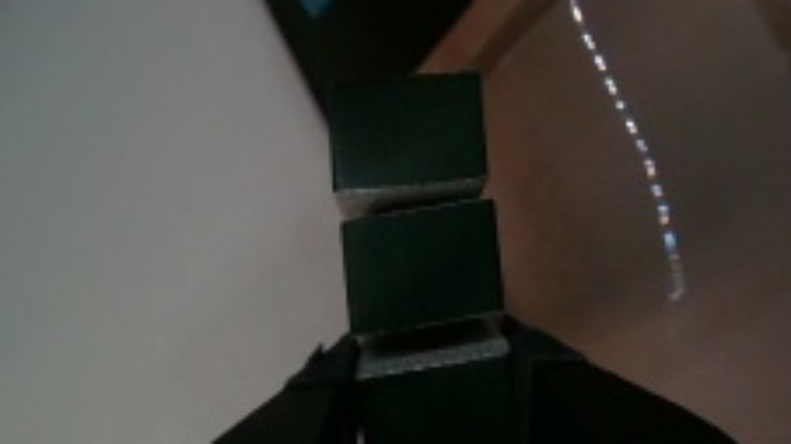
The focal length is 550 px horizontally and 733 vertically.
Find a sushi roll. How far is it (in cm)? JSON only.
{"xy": [421, 263], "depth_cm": 11.9}
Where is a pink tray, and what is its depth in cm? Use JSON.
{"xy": [673, 124], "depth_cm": 20.7}
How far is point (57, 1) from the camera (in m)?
0.276
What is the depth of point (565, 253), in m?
0.219
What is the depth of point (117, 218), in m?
0.273
